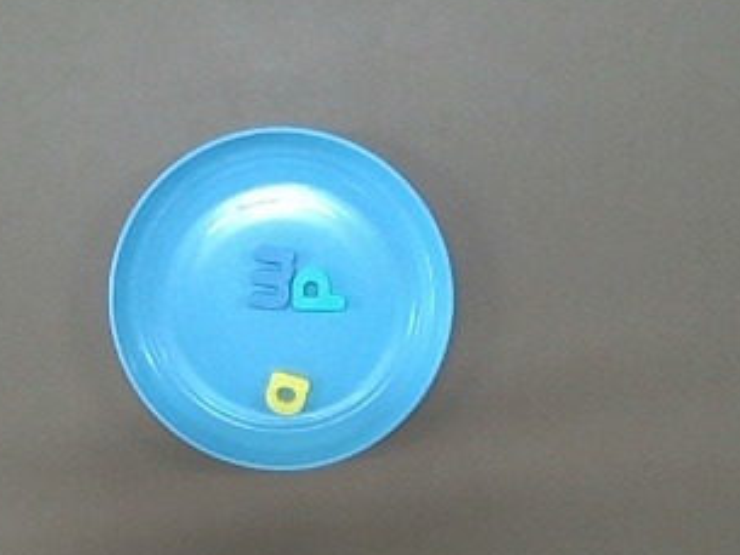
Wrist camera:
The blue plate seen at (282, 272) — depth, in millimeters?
Approximately 553 mm.

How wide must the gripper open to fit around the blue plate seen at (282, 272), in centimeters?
The blue plate seen at (282, 272): about 19.6 cm.

